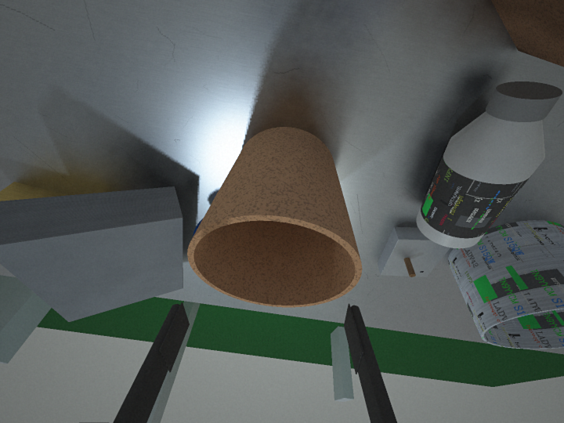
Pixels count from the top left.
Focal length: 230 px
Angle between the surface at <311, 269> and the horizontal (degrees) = 86
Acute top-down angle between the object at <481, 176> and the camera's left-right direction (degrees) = 83
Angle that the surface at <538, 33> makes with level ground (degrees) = 90
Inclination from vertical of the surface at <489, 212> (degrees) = 84
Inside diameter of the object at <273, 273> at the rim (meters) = 0.104
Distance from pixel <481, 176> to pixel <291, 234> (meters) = 0.155
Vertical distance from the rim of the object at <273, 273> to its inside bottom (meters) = 0.108
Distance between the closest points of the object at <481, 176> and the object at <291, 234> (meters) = 0.079
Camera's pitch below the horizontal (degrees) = 44
